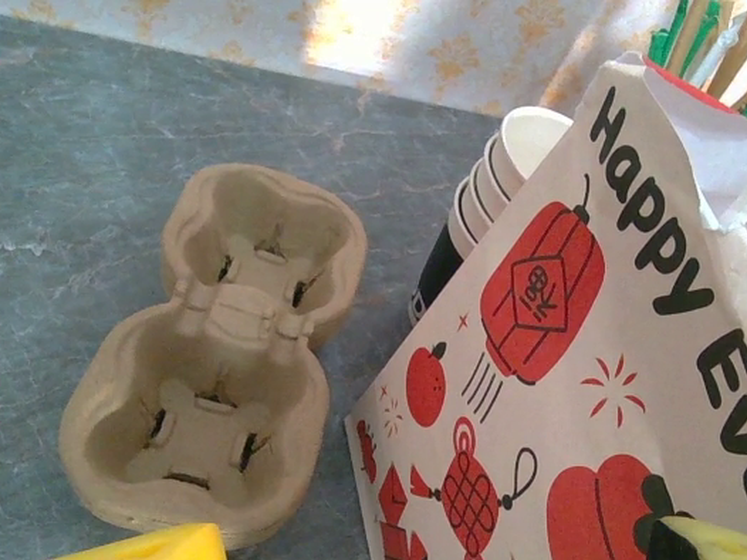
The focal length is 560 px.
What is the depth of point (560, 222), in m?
0.177
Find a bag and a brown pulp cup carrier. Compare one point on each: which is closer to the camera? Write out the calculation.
Bag: pixel (611, 373), depth ≈ 16.0 cm
Brown pulp cup carrier: pixel (195, 420), depth ≈ 28.6 cm
Comparison: 16.0 < 28.6
Closer: bag
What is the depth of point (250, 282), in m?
0.340
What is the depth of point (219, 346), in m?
0.273
